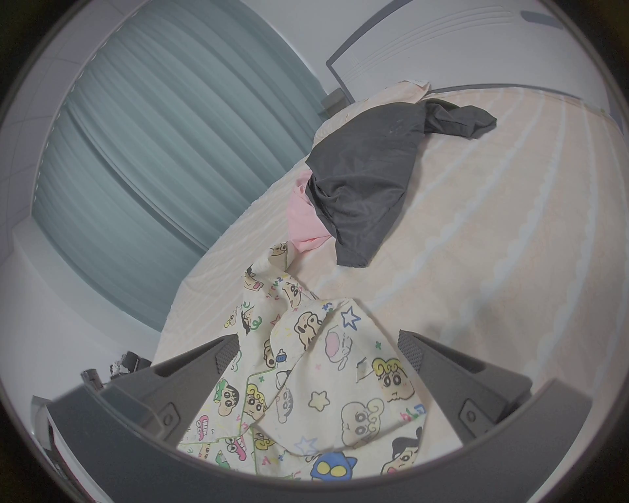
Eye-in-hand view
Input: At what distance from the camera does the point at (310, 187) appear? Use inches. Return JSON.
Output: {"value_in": 12.6}
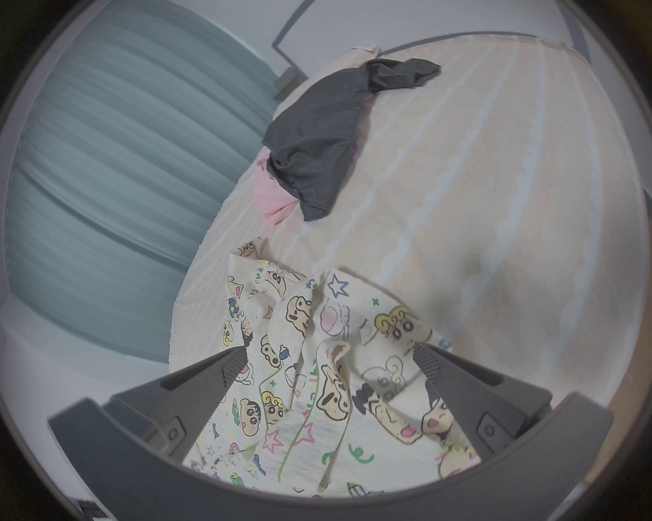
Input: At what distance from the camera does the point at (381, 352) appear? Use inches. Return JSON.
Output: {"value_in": 5.2}
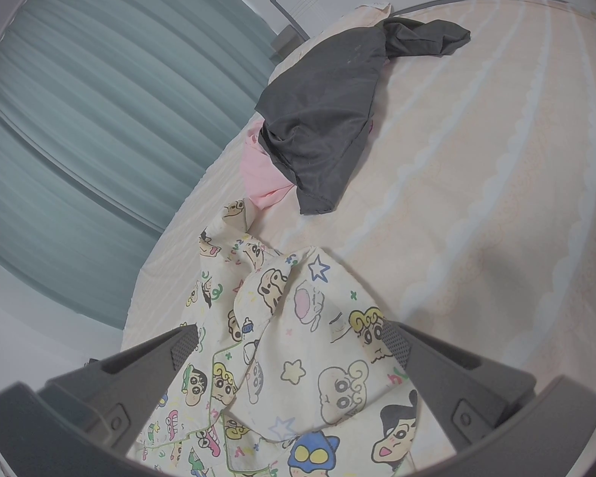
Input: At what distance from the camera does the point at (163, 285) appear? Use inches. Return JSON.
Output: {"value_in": 21.5}
